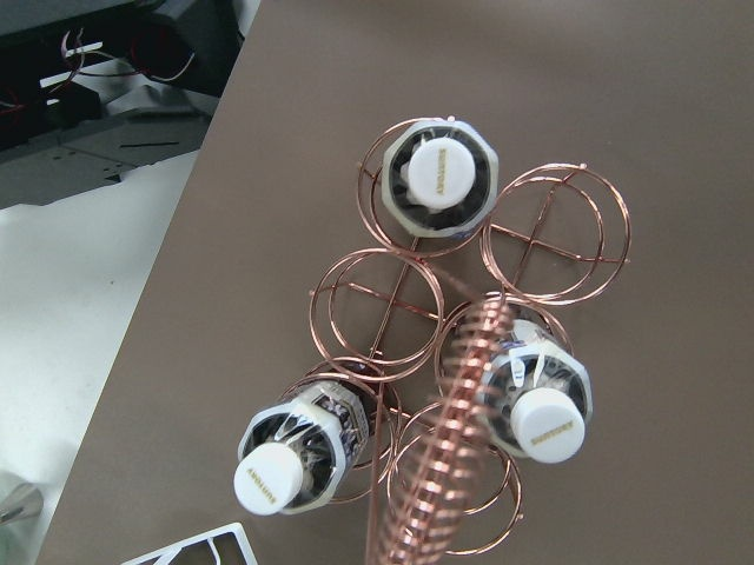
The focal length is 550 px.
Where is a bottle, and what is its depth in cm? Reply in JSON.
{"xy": [540, 400], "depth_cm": 27.2}
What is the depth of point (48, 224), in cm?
60.6
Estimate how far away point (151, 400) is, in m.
0.497
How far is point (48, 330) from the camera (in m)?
0.614
